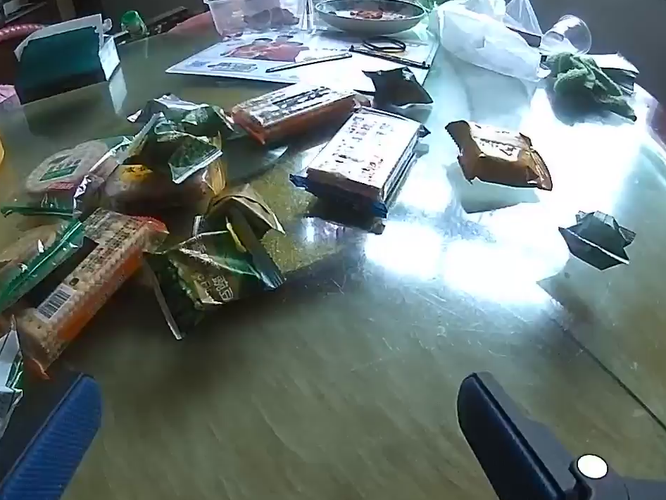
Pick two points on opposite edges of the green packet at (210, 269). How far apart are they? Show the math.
Physical size ~ 6.5 cm
Edge pixels: (157, 298), (261, 243)
Apparent size = sqrt((261 - 157)**2 + (298 - 243)**2) = 118 px
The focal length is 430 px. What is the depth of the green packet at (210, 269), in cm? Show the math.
Distance from the camera = focal length * physical size / apparent size = 430 * 6.5 / 118 = 23.7 cm
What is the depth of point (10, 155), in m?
0.451
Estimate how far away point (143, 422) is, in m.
0.217
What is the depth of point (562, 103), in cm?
41.0
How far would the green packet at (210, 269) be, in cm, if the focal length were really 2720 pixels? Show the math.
Distance from the camera = focal length * physical size / apparent size = 2720 * 6.5 / 118 = 149.8 cm
